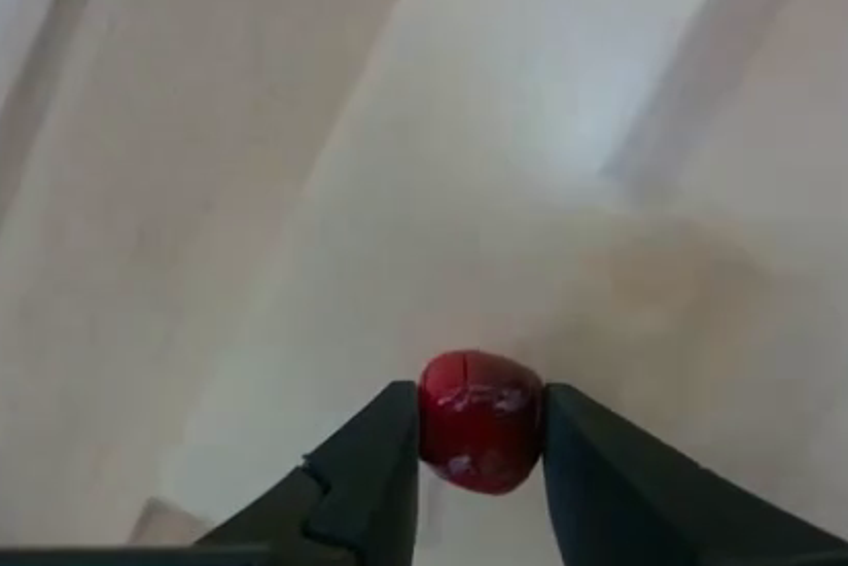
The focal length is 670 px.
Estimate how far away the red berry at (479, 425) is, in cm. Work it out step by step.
Real size ~ 2.2 cm
Edges: (477, 492), (482, 352)
Size in pixels = sqrt((482 - 477)**2 + (492 - 352)**2) = 140 px
Distance from the camera = focal length * real size / size in pixels = 670 * 2.2 / 140 = 10.5 cm
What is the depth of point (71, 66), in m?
0.110
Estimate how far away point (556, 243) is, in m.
0.118
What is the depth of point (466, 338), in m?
0.123
